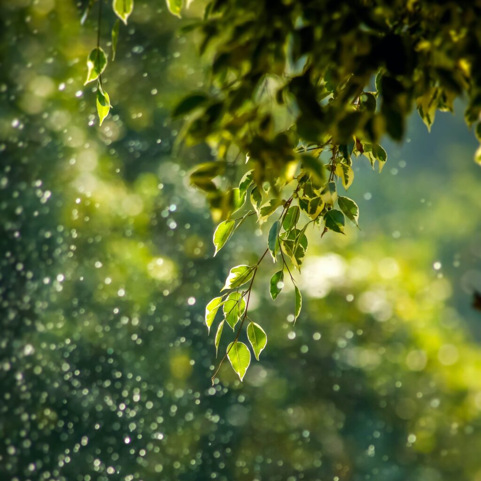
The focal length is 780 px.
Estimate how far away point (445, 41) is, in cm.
76.6
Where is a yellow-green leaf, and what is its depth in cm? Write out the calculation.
Pixel: (239, 358)
Endpoints: (236, 341), (243, 378)
Span in the image = √((243 − 236)² + (378 − 341)²) = 38 px
Physical span ≈ 4.7 cm
Distance from the camera = focal length × physical span / span in the image = 780 × 4.7 / 38 = 96.5 cm
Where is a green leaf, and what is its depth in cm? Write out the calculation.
Pixel: (234, 308)
Endpoints: (232, 329), (236, 292)
Span in the image = √((236 − 232)² + (329 − 292)²) = 37 px
Physical span ≈ 4.7 cm
Distance from the camera = focal length × physical span / span in the image = 780 × 4.7 / 37 = 99.1 cm
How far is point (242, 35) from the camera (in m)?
0.751
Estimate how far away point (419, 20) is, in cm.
83.4
